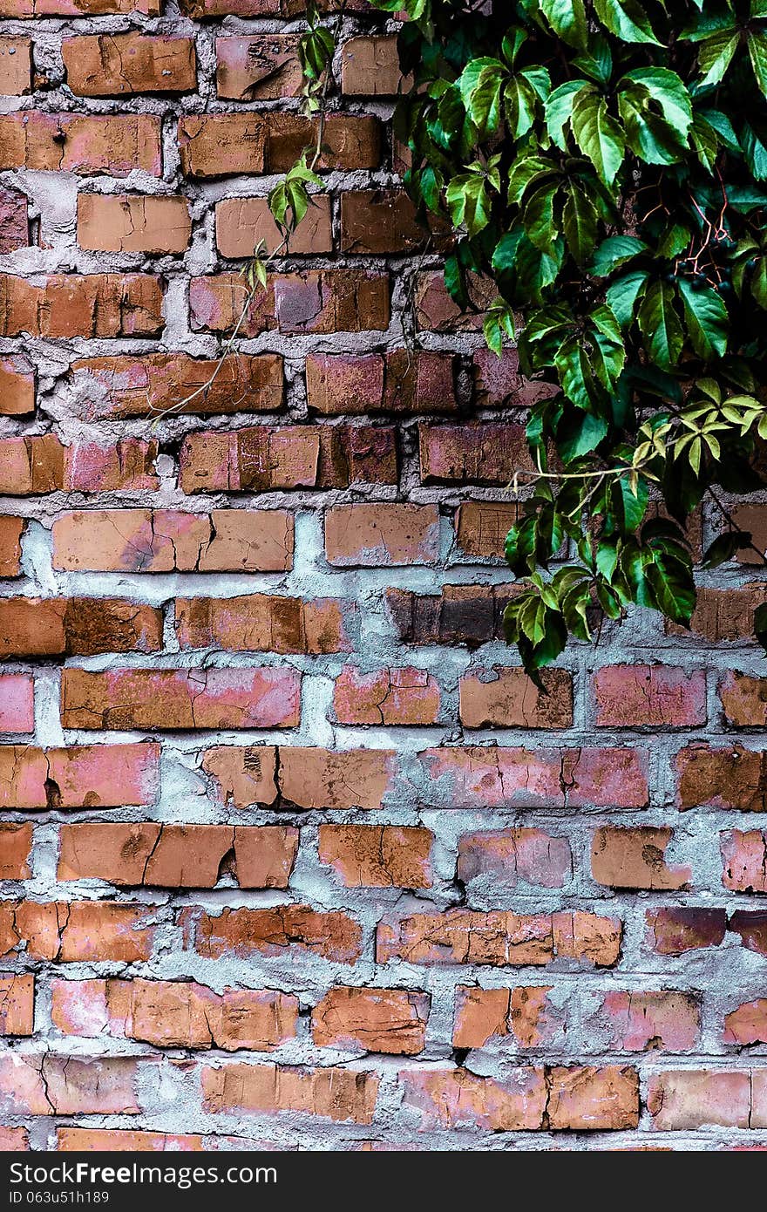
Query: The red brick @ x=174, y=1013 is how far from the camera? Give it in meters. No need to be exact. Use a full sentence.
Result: The estimated depth of the red brick @ x=174, y=1013 from the camera is 1.4 metres.
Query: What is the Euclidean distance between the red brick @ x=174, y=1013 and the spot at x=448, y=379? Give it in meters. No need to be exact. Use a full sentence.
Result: The vector from the red brick @ x=174, y=1013 to the spot at x=448, y=379 has a length of 0.8 metres.
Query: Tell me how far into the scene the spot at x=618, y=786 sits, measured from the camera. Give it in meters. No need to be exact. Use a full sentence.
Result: The z-distance from the camera to the spot at x=618, y=786 is 1.4 metres.
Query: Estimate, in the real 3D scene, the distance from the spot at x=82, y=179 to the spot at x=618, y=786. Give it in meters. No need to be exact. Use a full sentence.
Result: Between the spot at x=82, y=179 and the spot at x=618, y=786, the distance is 0.9 metres.
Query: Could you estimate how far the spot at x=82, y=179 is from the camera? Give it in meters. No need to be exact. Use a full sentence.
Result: The distance from the camera to the spot at x=82, y=179 is 1.4 metres.
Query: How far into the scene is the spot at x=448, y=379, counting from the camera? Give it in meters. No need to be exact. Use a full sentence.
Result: The camera is separated from the spot at x=448, y=379 by 1.4 metres.
